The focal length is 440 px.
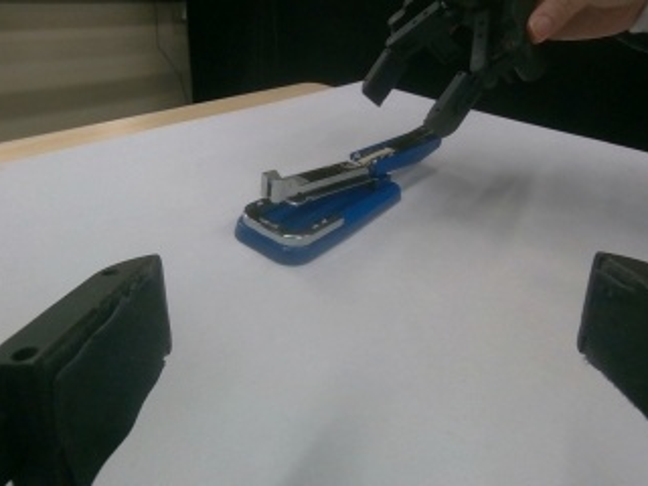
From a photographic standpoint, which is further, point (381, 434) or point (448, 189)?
point (448, 189)

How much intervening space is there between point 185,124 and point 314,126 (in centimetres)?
13.3

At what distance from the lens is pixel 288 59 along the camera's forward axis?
1.257 m

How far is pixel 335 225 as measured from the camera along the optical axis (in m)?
0.279

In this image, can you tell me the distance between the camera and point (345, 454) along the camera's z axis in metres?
0.163

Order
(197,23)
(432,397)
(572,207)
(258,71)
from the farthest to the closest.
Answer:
(197,23) → (258,71) → (572,207) → (432,397)

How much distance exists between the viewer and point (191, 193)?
32.1 centimetres

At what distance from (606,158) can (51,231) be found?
0.545 meters

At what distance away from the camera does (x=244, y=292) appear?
0.774 ft

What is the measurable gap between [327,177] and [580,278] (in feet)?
0.580

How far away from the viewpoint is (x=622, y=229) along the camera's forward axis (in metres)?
0.346

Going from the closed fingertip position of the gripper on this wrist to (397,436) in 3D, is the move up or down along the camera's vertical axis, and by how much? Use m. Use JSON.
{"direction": "down", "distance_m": 0.068}

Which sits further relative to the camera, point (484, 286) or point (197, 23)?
point (197, 23)

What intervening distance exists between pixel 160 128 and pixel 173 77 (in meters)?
1.439

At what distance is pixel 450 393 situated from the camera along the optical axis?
7.57 inches

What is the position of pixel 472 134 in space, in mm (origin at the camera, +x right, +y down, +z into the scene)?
(174, -127, 511)

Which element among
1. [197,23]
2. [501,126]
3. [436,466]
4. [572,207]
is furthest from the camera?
[197,23]

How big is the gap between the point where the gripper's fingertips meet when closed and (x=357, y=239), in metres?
0.180

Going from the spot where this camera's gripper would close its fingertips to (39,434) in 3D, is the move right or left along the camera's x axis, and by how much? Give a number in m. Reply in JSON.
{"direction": "left", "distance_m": 0.048}

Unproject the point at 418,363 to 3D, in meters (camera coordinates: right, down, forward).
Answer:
(0.044, 0.057, 0.206)

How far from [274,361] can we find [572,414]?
0.133 m

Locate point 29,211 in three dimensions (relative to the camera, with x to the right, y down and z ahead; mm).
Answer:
(-186, -20, 278)

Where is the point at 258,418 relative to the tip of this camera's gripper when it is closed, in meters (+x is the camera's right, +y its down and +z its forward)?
(-0.037, 0.061, 0.060)

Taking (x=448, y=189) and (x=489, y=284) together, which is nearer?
(x=489, y=284)

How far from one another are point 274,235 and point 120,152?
0.188 metres

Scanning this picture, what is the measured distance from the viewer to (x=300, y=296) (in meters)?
0.238

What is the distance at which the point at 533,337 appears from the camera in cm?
22.8
